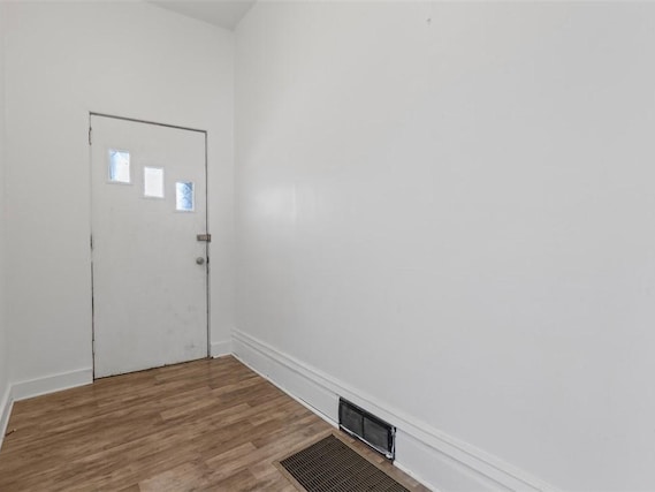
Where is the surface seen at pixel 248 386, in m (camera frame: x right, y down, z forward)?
(-0.64, 1.13, 2.65)

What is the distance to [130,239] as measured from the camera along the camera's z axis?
284 cm

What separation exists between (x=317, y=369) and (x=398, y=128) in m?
1.62

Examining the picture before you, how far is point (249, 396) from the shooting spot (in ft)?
8.13

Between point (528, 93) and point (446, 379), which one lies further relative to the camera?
point (446, 379)

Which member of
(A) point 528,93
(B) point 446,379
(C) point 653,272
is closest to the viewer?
(C) point 653,272

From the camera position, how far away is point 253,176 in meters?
3.04

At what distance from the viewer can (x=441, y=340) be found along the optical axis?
1581 millimetres

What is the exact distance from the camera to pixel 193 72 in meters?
3.13

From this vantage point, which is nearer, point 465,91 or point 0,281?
point 465,91

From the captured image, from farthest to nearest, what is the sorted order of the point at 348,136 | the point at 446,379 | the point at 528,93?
the point at 348,136 > the point at 446,379 > the point at 528,93

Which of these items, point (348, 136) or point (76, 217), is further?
point (76, 217)

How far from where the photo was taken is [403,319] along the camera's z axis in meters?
1.74

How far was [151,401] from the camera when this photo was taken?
2367 mm

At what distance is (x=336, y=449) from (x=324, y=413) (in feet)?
1.19

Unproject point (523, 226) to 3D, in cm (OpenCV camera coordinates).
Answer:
(74, -7, 131)

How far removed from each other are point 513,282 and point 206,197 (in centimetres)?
276

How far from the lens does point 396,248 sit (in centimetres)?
176

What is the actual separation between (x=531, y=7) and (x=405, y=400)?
1.77 meters

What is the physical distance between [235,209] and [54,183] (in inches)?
57.8

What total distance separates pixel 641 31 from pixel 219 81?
3.18 m

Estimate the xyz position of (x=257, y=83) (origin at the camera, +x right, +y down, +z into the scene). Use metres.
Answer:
(-0.64, -1.46, 2.98)

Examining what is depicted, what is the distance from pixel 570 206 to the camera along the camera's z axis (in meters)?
1.19
